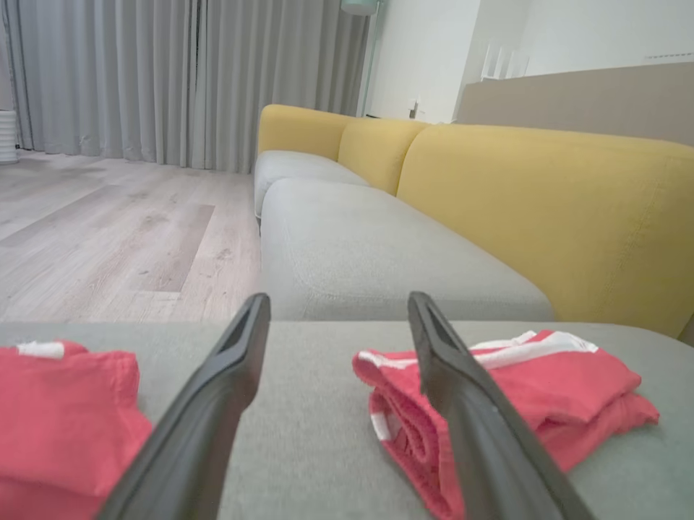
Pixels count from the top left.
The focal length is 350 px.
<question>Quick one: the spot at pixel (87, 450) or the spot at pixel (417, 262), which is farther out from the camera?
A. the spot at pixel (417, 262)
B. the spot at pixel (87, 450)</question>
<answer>A. the spot at pixel (417, 262)</answer>
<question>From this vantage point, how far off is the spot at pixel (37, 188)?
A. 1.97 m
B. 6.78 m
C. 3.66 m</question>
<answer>A. 1.97 m</answer>
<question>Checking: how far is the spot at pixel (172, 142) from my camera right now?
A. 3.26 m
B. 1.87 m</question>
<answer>A. 3.26 m</answer>
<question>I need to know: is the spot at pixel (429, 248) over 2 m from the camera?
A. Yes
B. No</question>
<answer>B. No</answer>
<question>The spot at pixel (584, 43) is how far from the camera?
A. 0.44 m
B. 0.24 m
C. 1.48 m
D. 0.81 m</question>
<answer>C. 1.48 m</answer>
